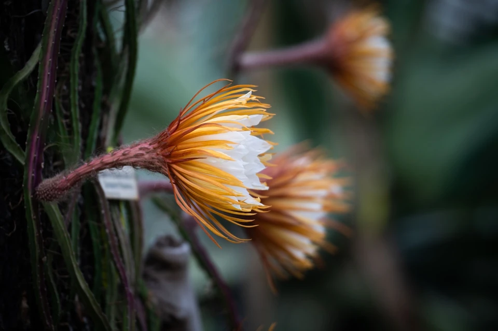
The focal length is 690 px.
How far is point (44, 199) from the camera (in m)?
0.656
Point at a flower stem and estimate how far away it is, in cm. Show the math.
Position in the image: (96, 166)
Endpoints: (35, 192), (153, 150)
Span in the image = √((153 − 35)² + (192 − 150)²) = 125 px
Real span ≈ 11.6 cm
Depth = focal length × real span / span in the image = 690 × 11.6 / 125 = 64.0 cm
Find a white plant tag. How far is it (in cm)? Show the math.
Position in the image: (119, 183)
Endpoints: (98, 175), (138, 190)
Span in the image = √((138 − 98)² + (190 − 175)²) = 43 px
Real span ≈ 4.6 cm
Depth = focal length × real span / span in the image = 690 × 4.6 / 43 = 73.8 cm
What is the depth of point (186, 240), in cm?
87.8
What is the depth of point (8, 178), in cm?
68.3
